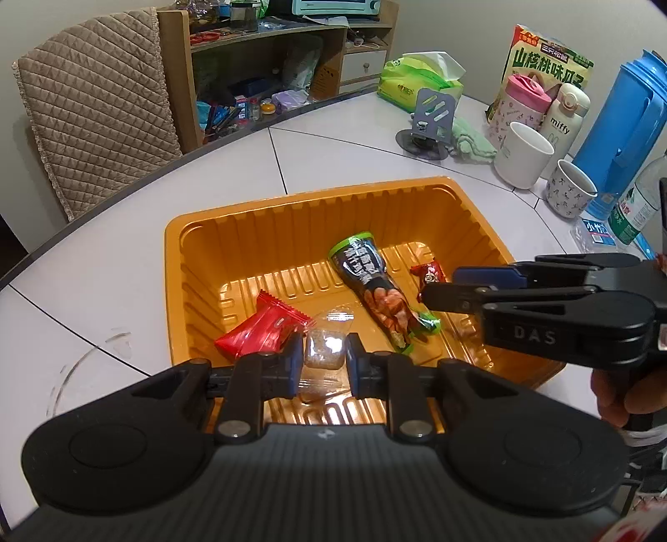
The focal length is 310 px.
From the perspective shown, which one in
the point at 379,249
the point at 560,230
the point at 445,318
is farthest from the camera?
the point at 560,230

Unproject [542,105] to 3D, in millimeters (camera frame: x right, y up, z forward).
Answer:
(375, 273, 387)

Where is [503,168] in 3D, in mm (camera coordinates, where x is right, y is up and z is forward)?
(279, 149, 416)

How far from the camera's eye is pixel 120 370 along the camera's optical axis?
0.211m

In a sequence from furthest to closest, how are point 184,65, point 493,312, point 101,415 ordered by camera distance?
point 184,65 > point 493,312 > point 101,415

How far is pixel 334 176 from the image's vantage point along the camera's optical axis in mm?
384

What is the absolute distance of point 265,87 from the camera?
1058mm

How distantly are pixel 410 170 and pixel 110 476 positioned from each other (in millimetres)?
441

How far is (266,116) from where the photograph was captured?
0.994 m

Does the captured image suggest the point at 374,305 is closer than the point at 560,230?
Yes

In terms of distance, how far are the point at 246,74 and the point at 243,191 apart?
1059mm

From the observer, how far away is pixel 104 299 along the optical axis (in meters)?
0.247

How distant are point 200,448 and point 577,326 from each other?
0.131 metres

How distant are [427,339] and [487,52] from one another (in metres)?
1.164

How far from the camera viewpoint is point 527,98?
39.1cm

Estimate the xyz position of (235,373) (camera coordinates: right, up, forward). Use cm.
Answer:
(-2.7, -3.3, 8.7)

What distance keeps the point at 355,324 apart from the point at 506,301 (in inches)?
5.64

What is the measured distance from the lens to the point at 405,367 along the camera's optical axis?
0.305 ft

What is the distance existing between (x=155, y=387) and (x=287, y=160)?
363mm

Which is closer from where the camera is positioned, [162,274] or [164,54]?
[162,274]

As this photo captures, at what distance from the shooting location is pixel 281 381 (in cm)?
9.8

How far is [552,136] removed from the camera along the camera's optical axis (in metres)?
0.405

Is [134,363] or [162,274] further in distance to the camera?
[162,274]
